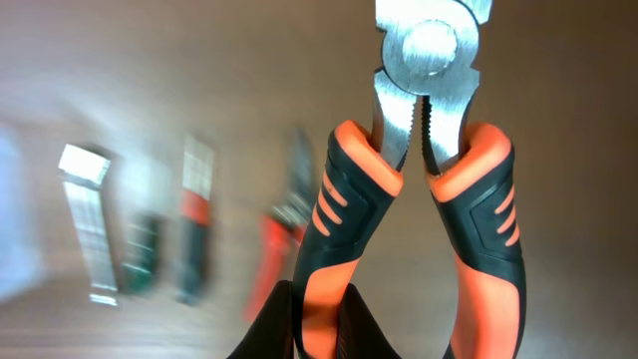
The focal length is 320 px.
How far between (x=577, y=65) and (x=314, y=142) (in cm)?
21.7

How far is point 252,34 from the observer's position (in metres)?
0.27

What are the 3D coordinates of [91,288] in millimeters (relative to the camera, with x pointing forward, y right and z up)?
(302, -212, -104)

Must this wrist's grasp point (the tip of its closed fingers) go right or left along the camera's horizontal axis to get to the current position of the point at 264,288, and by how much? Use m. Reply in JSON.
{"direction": "left", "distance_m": 0.046}

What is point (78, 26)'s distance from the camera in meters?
0.28

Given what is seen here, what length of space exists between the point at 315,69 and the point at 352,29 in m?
0.04

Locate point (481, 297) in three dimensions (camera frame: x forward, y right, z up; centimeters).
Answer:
(7.5, 3.9, -2.8)

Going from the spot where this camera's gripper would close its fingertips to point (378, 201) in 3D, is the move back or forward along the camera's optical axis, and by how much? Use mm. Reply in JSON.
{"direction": "back", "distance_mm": 25}

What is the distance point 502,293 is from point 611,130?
271 millimetres

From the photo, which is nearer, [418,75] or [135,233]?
[418,75]

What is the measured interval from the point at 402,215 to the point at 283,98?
141mm

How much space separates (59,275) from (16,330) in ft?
0.24

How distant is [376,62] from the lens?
26.5cm

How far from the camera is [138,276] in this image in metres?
0.30

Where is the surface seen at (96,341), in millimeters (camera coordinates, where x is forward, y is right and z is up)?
(306, -210, -156)

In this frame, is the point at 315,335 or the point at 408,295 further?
the point at 408,295

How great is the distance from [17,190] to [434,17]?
38.7 cm

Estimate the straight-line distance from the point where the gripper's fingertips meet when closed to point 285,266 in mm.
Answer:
197

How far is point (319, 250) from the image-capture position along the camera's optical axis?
0.07m

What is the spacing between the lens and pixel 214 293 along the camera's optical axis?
0.29 metres

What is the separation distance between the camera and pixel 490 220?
0.07 meters

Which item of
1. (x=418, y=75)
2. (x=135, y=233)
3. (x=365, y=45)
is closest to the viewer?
(x=418, y=75)

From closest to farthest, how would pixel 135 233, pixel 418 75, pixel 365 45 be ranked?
pixel 418 75 < pixel 365 45 < pixel 135 233

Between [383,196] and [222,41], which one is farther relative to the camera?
[222,41]

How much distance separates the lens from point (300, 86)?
0.27 m

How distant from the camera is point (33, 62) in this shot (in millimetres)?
288

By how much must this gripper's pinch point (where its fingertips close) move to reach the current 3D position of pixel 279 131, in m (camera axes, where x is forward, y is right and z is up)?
(0.181, -0.031, 0.075)
